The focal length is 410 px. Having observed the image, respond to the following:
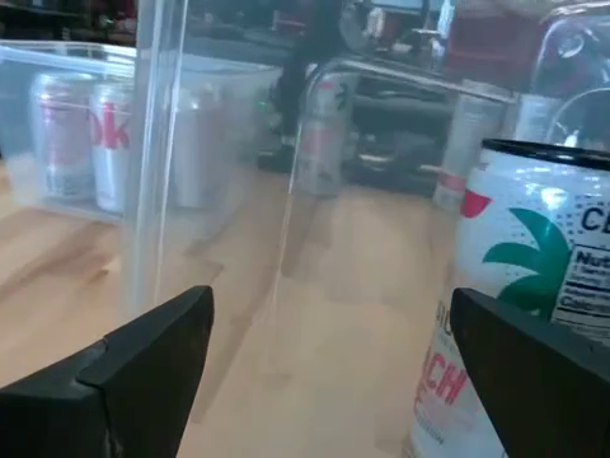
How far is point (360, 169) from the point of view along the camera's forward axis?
0.572 meters

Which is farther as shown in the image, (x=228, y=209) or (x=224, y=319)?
(x=228, y=209)

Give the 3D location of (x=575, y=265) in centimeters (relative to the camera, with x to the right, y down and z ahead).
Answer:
(7.5, 1.0, 11.5)

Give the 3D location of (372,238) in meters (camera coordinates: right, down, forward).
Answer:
(0.071, 0.010, 0.435)

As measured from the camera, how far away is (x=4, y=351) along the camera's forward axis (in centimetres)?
23.1

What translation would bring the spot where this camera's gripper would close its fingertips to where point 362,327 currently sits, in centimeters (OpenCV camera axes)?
(3.3, 5.0, 18.4)

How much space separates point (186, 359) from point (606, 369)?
76 mm

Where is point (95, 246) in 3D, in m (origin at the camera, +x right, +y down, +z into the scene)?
(-0.181, 0.015, 0.350)

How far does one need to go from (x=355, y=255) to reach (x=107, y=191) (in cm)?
24.4

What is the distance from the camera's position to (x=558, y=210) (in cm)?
11.4

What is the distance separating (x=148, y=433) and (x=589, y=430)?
2.84 inches

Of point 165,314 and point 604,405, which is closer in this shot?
point 604,405

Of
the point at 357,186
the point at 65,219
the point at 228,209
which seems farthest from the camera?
the point at 357,186

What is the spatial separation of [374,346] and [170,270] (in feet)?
0.560

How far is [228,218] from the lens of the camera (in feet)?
1.428

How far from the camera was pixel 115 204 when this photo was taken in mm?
390

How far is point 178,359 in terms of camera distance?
8.3 cm

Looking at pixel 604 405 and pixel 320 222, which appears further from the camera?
pixel 320 222

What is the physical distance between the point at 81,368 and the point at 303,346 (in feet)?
0.703

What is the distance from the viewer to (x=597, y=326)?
0.118 m

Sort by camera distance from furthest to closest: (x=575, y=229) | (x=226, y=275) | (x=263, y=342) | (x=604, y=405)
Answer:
(x=226, y=275) → (x=263, y=342) → (x=575, y=229) → (x=604, y=405)

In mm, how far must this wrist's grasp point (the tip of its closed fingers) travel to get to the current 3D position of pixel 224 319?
190

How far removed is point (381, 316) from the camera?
1.014ft

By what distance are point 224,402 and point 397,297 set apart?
171mm

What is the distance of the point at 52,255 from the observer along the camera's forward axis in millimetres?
329

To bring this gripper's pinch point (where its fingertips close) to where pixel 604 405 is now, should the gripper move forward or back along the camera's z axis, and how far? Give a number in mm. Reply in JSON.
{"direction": "back", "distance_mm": 48}

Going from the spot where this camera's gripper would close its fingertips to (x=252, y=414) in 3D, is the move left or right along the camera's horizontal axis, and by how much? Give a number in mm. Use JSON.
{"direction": "left", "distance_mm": 35}
